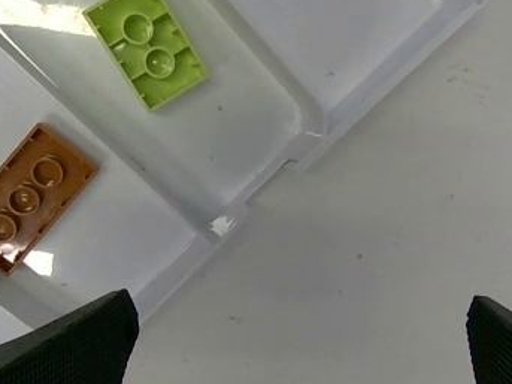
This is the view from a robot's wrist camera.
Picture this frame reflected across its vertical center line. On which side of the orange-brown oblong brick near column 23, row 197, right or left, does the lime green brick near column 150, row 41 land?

left

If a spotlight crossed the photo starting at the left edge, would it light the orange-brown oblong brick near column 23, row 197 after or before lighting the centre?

before

